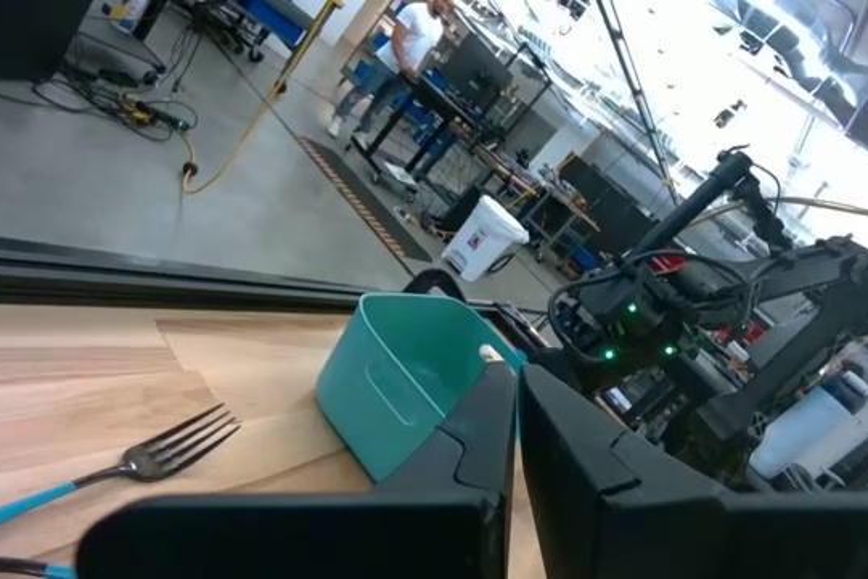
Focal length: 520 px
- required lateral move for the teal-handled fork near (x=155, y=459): Left.
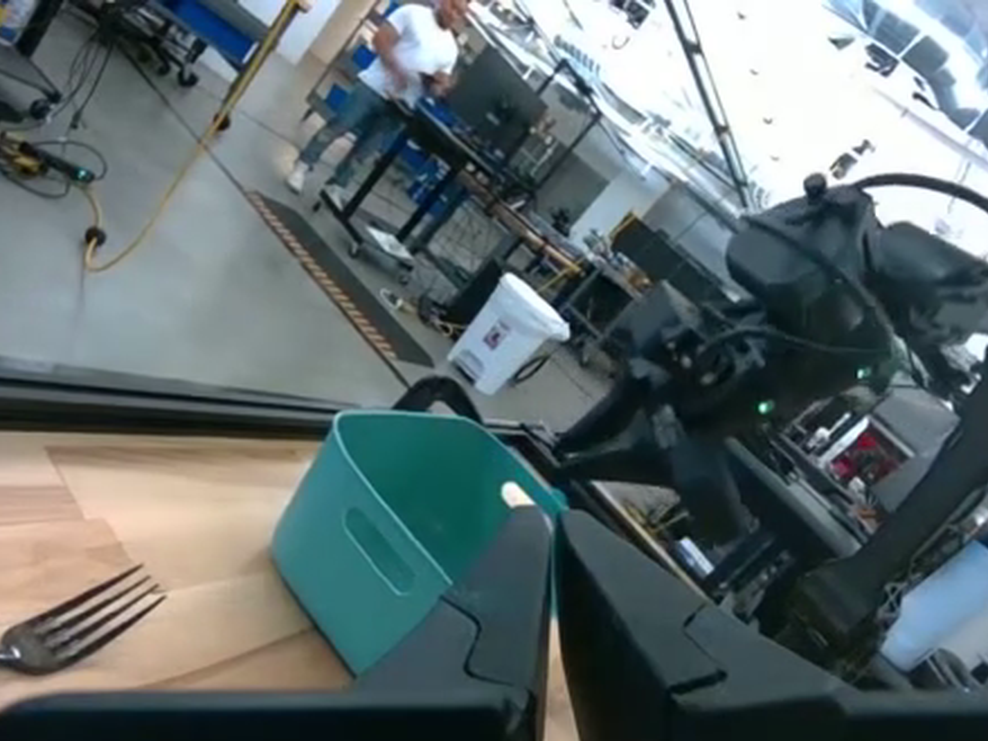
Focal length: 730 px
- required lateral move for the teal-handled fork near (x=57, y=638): Left.
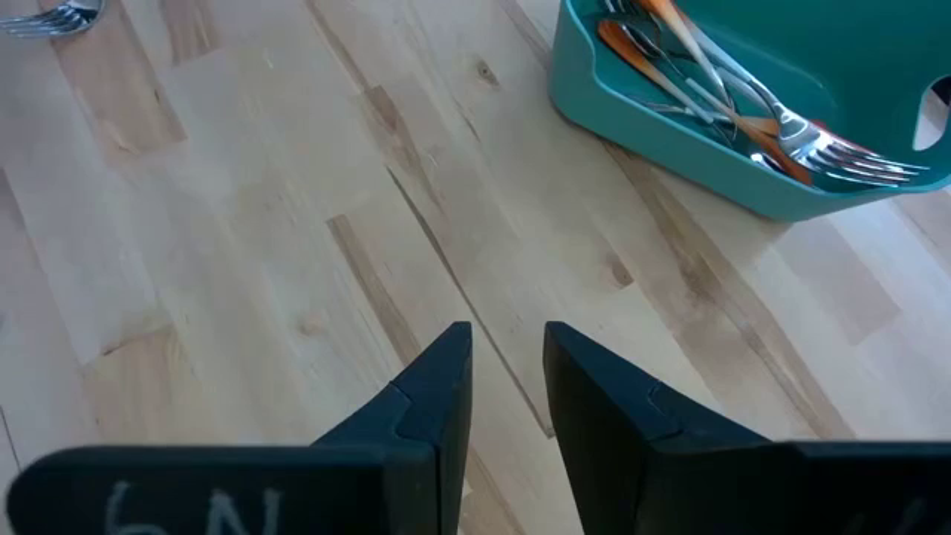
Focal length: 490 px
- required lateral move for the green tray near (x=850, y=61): Right.
